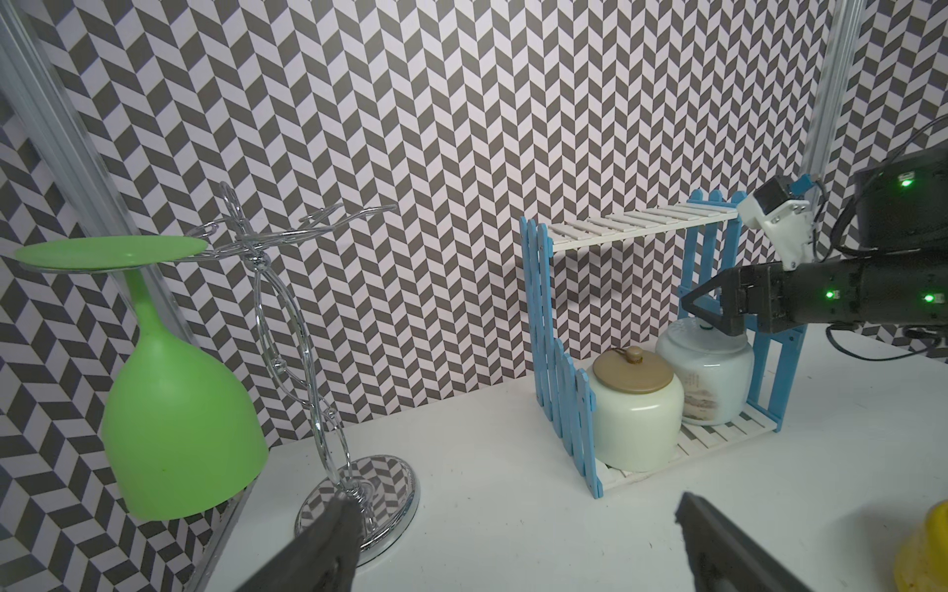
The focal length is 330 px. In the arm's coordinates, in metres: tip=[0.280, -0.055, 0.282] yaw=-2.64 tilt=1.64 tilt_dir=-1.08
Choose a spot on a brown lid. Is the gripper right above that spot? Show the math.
Brown lid: pixel (633, 371)
Spot straight below the gripper: below the picture
Error right in the picture ≈ 0.145 m
Error up in the picture ≈ 0.285 m
Picture right, in the arm's axes = (cos(yaw), sin(yaw)) = (cos(-2.64), sin(-2.64)) = (-0.877, -0.481)
Picture up, in the arm's axes = (-sin(yaw), cos(yaw)) = (0.481, -0.877)
Move = error right × picture right + error up × picture up = 0.145 × (-0.877, -0.481) + 0.285 × (0.481, -0.877) = (0.010, -0.320) m
Target = tip + move = (0.280, -0.055) + (0.010, -0.320) = (0.290, -0.375) m
Distance to move = √(0.010² + (-0.320)²) = 0.320 m
Lined up (within 0.02 m)? 0.320 ≥ 0.02, so no
